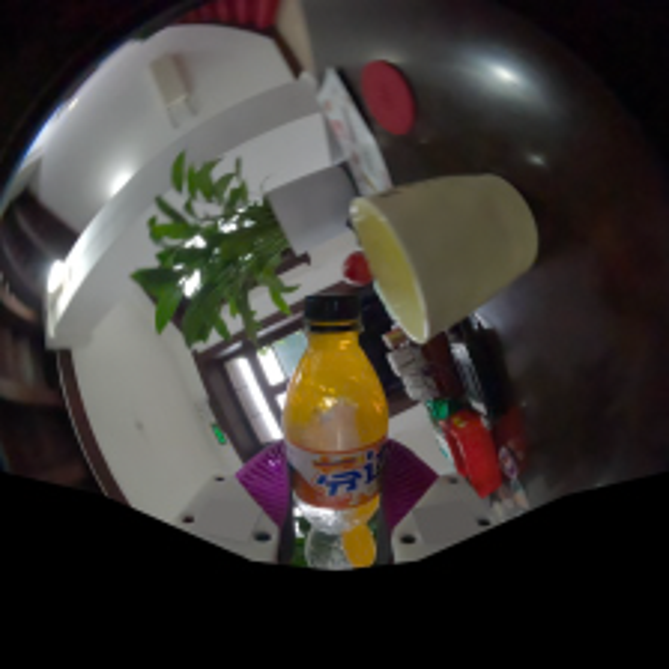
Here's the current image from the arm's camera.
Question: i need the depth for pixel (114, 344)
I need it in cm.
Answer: Approximately 253.8 centimetres.

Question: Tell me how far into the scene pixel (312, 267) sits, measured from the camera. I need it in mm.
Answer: Approximately 3985 millimetres.

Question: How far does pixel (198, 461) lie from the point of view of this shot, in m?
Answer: Approximately 3.286 metres.

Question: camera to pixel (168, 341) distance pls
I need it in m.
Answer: Approximately 3.899 metres.

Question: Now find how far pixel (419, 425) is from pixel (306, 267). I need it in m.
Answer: Approximately 3.090 metres.

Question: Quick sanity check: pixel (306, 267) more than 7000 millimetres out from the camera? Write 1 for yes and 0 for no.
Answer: 0

